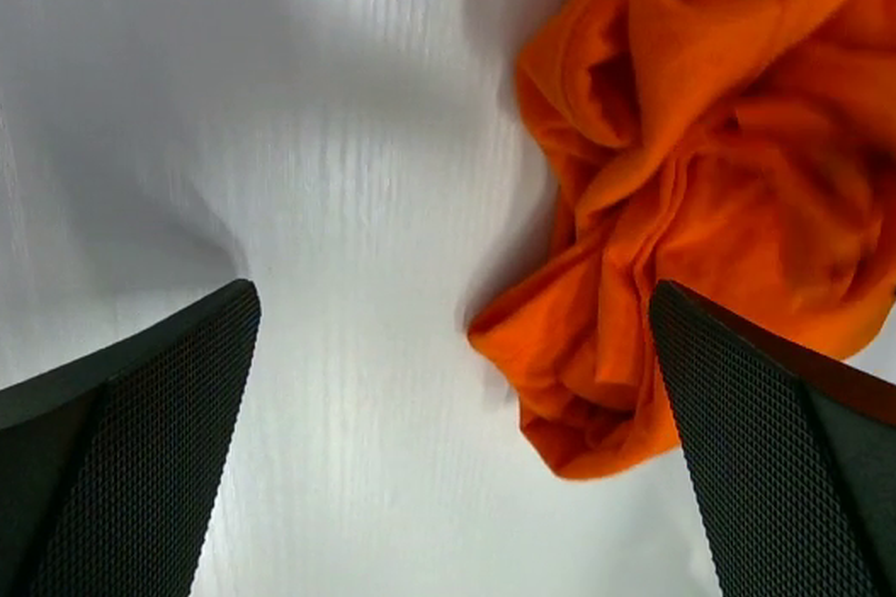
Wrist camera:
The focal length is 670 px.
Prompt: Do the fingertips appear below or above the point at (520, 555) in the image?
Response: above

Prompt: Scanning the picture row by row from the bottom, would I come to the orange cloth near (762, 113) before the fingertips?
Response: no

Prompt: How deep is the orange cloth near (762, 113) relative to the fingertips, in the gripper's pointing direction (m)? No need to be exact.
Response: around 0.04 m

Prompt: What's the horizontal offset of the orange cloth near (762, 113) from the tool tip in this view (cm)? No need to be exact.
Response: right by 8 cm

